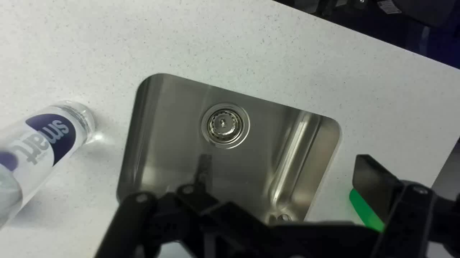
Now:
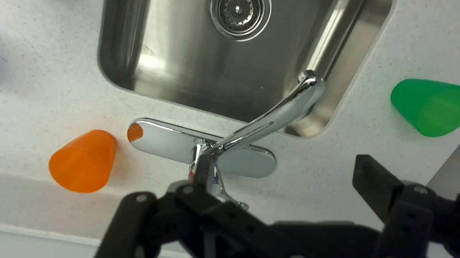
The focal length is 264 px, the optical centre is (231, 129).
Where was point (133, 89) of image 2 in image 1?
hidden
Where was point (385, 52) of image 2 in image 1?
[340, 167]
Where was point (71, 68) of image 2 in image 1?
[94, 203]
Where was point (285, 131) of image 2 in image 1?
hidden
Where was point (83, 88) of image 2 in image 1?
[103, 216]
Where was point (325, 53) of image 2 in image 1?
[295, 155]
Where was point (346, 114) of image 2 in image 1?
[317, 213]
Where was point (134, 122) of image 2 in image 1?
hidden
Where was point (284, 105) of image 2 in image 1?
hidden
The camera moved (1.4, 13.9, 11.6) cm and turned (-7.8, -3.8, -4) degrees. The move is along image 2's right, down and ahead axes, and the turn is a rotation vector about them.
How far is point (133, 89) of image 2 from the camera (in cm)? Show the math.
Match in image 1: hidden, so can't triangulate
Depth by eye ≈ 42.2 cm
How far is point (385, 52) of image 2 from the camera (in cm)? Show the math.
Match in image 1: (340, 167)
Lens distortion: small
With the camera's turn undone = (340, 167) rotated by (7.8, 3.8, 4) degrees = (358, 140)
Shift in y = 140 - 52 = 88 px
Pixels from centre = 140 - 129 = 11 px
Depth = (focal length · move down - pixels from centre · move ahead) / shift = (264 · 13.9 - 11 · 11.6) / 88 = (3669.6 - 127.6) / 88 = 3542 / 88 = 40.2 cm
